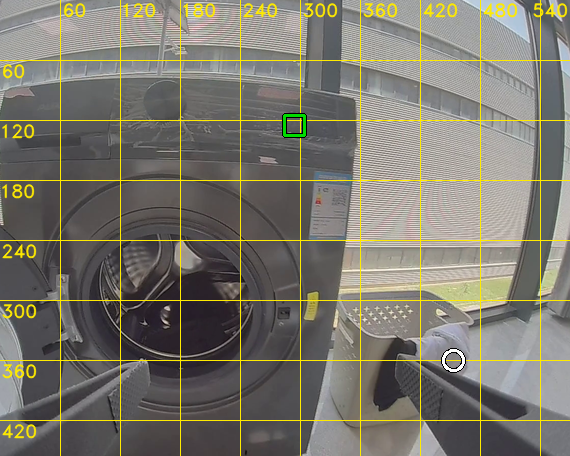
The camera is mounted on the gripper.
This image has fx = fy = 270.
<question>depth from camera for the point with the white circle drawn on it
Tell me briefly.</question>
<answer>58.9 cm from the camera.</answer>
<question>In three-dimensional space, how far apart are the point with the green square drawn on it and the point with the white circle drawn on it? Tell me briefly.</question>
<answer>roughly 69.0 cm</answer>
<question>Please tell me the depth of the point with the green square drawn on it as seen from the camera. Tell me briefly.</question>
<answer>About 38.7 cm from the camera.</answer>
